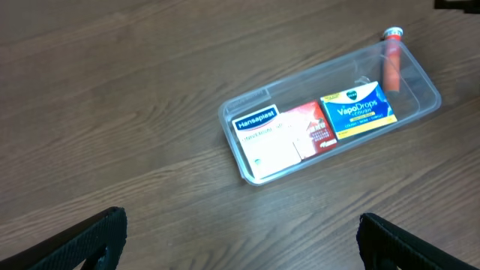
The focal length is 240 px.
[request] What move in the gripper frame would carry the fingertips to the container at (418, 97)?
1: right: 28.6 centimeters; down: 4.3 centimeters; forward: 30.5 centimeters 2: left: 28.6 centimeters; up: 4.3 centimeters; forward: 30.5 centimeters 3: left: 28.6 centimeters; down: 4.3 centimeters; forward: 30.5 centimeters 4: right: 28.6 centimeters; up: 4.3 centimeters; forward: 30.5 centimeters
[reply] 1: right: 28.6 centimeters; down: 4.3 centimeters; forward: 30.5 centimeters
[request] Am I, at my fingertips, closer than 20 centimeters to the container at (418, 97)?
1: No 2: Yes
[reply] 1: No
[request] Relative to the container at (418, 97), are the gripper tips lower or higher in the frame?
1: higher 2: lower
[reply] 2: lower
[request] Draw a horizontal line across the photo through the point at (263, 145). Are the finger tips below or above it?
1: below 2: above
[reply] 1: below
